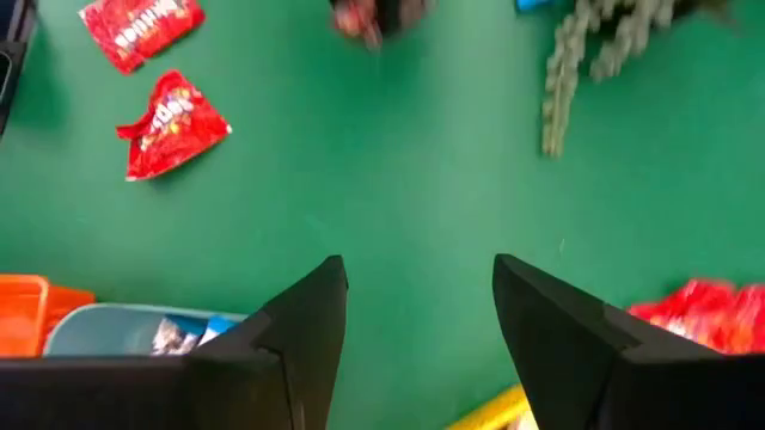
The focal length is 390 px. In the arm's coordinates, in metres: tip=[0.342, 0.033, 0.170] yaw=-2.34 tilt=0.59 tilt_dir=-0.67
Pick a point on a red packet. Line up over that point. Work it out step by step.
Red packet: at (182, 126)
Where the gripper would land: (412, 294)
Gap right in the image ≈ -0.171 m
Gap up in the image ≈ 0.125 m
Image right, in the arm's axes = (cos(yaw), sin(yaw)) = (cos(-2.34), sin(-2.34)) = (-0.696, -0.718)
Image up, in the arm's axes = (-sin(yaw), cos(yaw)) = (0.718, -0.696)
Move = gap right × image right + gap up × image up = -0.171 × (-0.696, -0.718) + 0.125 × (0.718, -0.696) = (0.209, 0.036) m
Goal = tip + move = (0.342, 0.033) + (0.209, 0.036) = (0.551, 0.069) m
Distance to move = √(0.209² + 0.036²) = 0.212 m
Already lined up (within 0.02 m)? 0.212 ≥ 0.02, so no
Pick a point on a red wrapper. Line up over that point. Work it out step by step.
Red wrapper: at (134, 25)
Where the gripper would land: (412, 294)
Gap right in the image ≈ -0.225 m
Gap up in the image ≈ 0.218 m
Image right, in the arm's axes = (cos(yaw), sin(yaw)) = (cos(-2.34), sin(-2.34)) = (-0.696, -0.718)
Image up, in the arm's axes = (-sin(yaw), cos(yaw)) = (0.718, -0.696)
Move = gap right × image right + gap up × image up = -0.225 × (-0.696, -0.718) + 0.218 × (0.718, -0.696) = (0.313, 0.010) m
Goal = tip + move = (0.342, 0.033) + (0.313, 0.010) = (0.655, 0.043) m
Distance to move = √(0.313² + 0.010²) = 0.313 m
Already lined up (within 0.02 m)? 0.313 ≥ 0.02, so no
